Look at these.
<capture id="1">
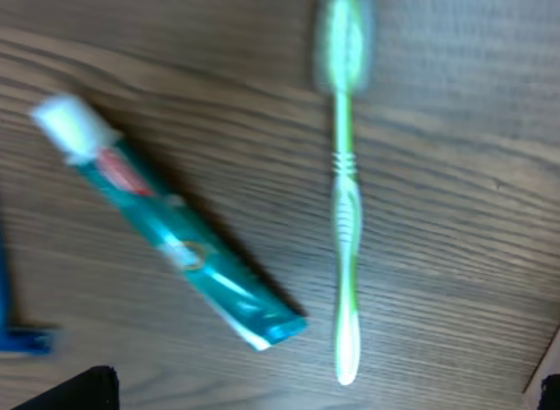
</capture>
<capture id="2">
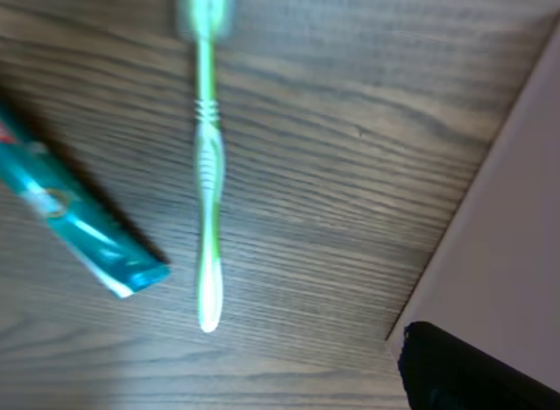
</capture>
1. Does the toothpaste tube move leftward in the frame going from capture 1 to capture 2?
yes
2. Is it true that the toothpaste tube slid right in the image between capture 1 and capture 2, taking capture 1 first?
no
